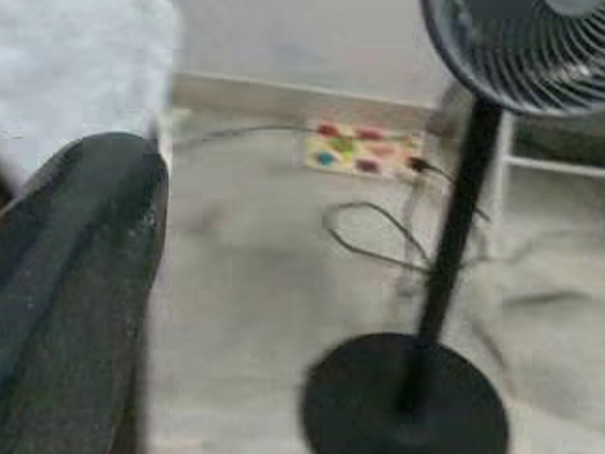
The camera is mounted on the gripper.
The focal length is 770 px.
Q: The spot at pixel (x=516, y=105) is how far from the camera in cm?
A: 68.6
Q: Given the spot at pixel (x=98, y=179) and the spot at pixel (x=10, y=40), return the one closer to the camera.
A: spot at pixel (x=98, y=179)
Q: how far away is the spot at pixel (x=83, y=207) from the camera in this shot
Measure in cm.
A: 7.6
Q: Given the spot at pixel (x=21, y=136) and the spot at pixel (x=334, y=406), return the one farther from the camera.
A: spot at pixel (x=334, y=406)
Q: If you stretched a string from the spot at pixel (x=21, y=136) straight to the spot at pixel (x=516, y=105), how long would it be in cm?
A: 47.6
Q: Estimate how far from the lens the spot at pixel (x=32, y=117) is. Measure in cm.
A: 34.5
